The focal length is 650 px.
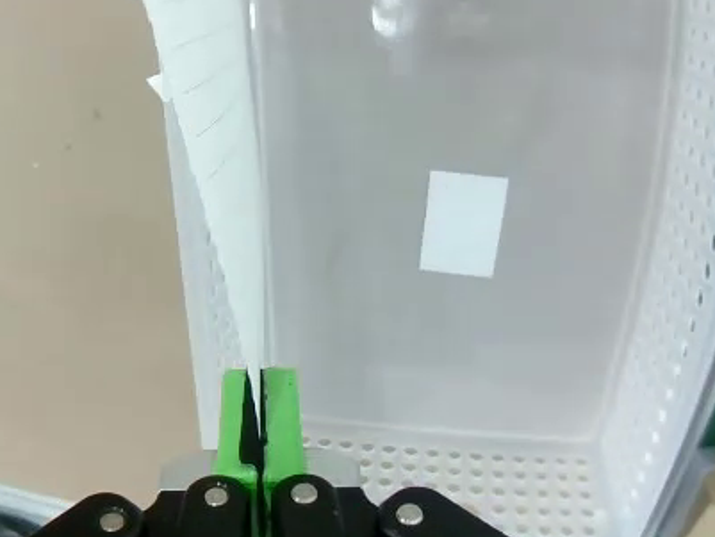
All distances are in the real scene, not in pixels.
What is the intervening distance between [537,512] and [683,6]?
0.814 feet

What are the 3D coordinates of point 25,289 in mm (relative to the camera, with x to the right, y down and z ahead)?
(-195, 15, 347)

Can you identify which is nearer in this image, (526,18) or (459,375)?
(526,18)

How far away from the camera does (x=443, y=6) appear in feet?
0.827

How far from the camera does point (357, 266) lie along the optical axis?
31.2 cm

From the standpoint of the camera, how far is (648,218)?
28.4 centimetres

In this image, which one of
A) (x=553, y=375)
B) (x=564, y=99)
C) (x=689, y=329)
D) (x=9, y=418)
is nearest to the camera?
(x=689, y=329)

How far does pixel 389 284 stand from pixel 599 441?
0.154 metres

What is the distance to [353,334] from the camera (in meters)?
0.330

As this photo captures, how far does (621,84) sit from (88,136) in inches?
9.94

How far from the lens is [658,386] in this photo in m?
0.271

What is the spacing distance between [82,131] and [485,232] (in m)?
0.202

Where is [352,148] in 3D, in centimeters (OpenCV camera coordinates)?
(-0.2, -5.3, 28.5)

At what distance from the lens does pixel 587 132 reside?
0.884 feet

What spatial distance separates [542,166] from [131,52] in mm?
195

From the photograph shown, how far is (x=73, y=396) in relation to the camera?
38.2 centimetres

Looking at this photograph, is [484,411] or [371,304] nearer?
[371,304]

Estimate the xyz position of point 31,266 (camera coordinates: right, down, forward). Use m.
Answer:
(-0.186, 0.001, 0.339)

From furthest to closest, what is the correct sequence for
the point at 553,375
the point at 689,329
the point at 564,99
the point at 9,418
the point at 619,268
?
the point at 9,418
the point at 553,375
the point at 619,268
the point at 564,99
the point at 689,329

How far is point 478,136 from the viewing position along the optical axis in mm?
276

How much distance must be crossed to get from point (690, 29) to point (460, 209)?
0.432ft

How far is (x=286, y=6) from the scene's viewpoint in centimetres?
25.8

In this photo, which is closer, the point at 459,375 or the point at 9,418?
the point at 459,375
